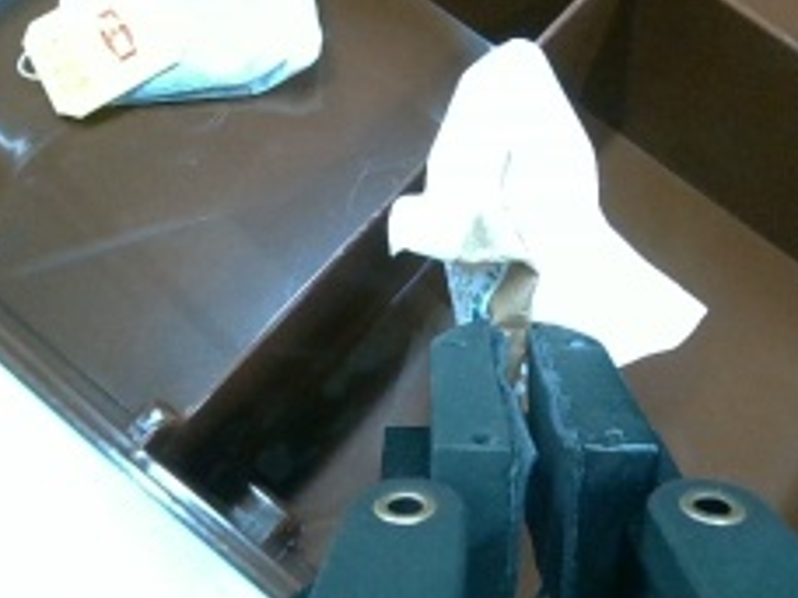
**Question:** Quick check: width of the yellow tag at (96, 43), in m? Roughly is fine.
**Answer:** 0.03 meters or so.

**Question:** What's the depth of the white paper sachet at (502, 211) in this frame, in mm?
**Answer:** It's about 103 millimeters away.

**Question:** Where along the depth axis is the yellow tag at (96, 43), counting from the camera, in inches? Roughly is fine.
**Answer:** Close to 7 inches.

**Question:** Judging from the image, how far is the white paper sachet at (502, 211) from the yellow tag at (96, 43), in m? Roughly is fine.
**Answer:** Around 0.12 meters, point to point.

